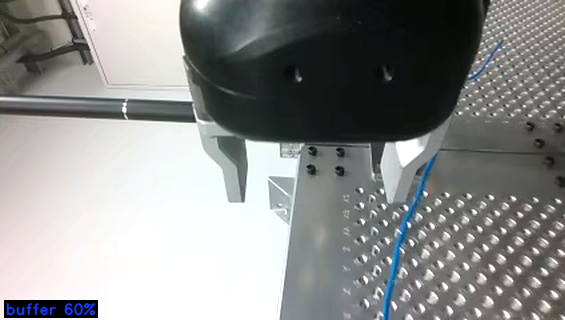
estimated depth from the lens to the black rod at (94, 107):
23 inches
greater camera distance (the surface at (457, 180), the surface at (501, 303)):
The surface at (457, 180)
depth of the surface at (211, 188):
54 inches
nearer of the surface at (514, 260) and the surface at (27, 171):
The surface at (514, 260)
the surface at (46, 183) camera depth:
56 inches
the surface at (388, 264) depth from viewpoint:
13 inches
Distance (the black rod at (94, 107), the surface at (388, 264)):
18 inches
